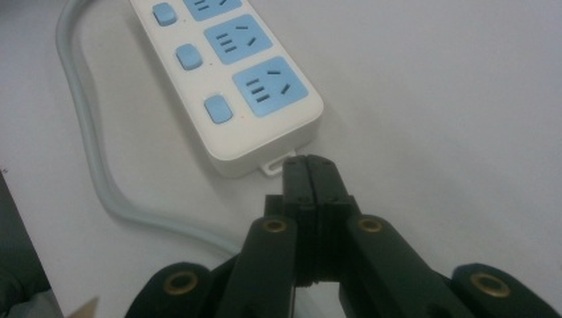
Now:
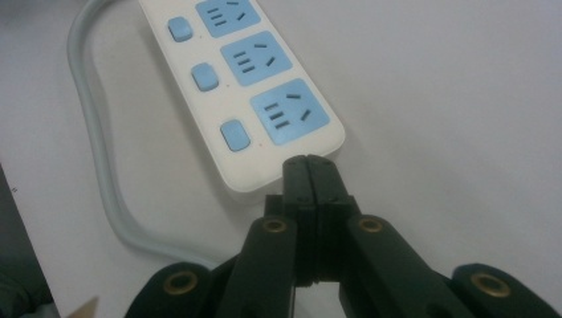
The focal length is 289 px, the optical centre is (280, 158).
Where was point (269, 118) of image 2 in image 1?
[251, 93]
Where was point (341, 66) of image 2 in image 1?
[321, 49]
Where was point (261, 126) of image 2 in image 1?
[243, 100]
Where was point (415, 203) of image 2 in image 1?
[394, 172]
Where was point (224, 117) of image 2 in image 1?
[208, 93]
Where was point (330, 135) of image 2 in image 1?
[309, 107]
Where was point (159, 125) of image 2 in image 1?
[147, 107]
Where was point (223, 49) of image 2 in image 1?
[206, 31]
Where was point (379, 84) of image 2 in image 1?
[358, 64]
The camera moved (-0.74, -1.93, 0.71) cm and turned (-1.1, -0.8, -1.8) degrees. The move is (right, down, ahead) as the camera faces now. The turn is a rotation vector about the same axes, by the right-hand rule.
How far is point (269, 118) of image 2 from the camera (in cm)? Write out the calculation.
Match in image 1: (251, 93)
Lens distortion: small
Corrected for the turn = (251, 93) rotated by (1.1, 0.8, 1.8) degrees = (257, 86)
Parallax in y = 86 - 118 = -32 px
Pixels from centre = 86 - 158 = -72 px
Depth = (focal length · move down - pixels from centre · move ahead) / parallax = (289 · (-1.93) - (-72) · 0.71) / (-32) = (-557.77 - (-51.12)) / (-32) = -506.65 / (-32) = 15.8 cm
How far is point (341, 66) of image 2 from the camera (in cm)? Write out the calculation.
Match in image 1: (321, 49)
Lens distortion: small
Corrected for the turn = (321, 49) rotated by (1.1, 0.8, 1.8) degrees = (329, 44)
Parallax in y = 44 - 66 = -22 px
Pixels from centre = 44 - 158 = -114 px
Depth = (focal length · move down - pixels from centre · move ahead) / parallax = (289 · (-1.93) - (-114) · 0.71) / (-22) = (-557.77 - (-80.94)) / (-22) = -476.83 / (-22) = 21.7 cm
